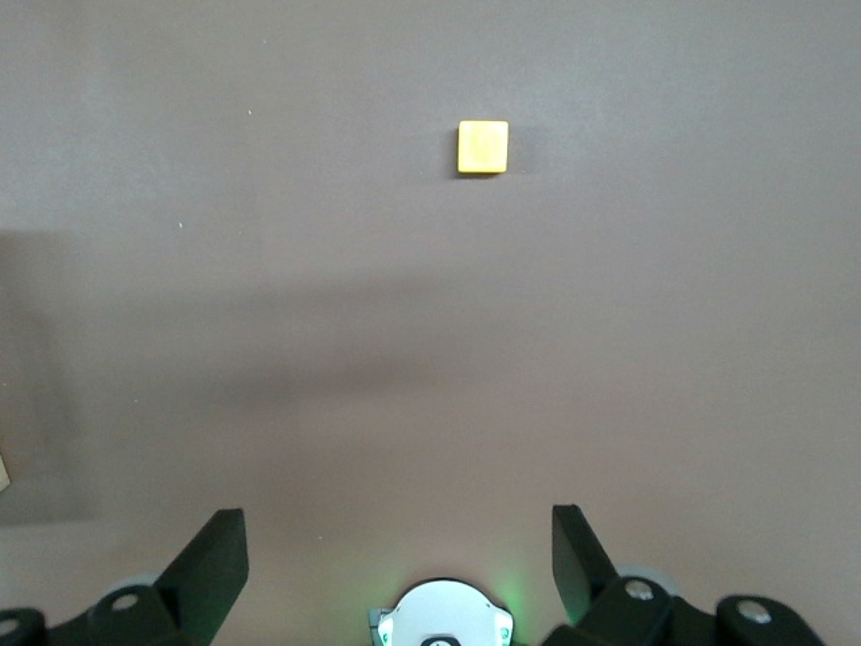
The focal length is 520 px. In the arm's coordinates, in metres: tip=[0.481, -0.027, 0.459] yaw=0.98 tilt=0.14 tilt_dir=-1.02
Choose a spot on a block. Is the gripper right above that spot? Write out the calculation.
Block: pixel (483, 147)
Spot straight below the gripper: (442, 282)
Gap right in the image ≈ 0.045 m
Gap up in the image ≈ 0.146 m
Image right, in the arm's axes = (cos(yaw), sin(yaw)) = (cos(0.98), sin(0.98)) = (0.557, 0.830)
Image up, in the arm's axes = (-sin(yaw), cos(yaw)) = (-0.830, 0.557)
Move = gap right × image right + gap up × image up = 0.045 × (0.557, 0.830) + 0.146 × (-0.830, 0.557) = (-0.096, 0.119) m
Goal = tip + move = (0.481, -0.027) + (-0.096, 0.119) = (0.385, 0.092) m
Distance to move = √((-0.096)² + 0.119²) = 0.153 m
Lined up (within 0.02 m)? 0.153 ≥ 0.02, so no
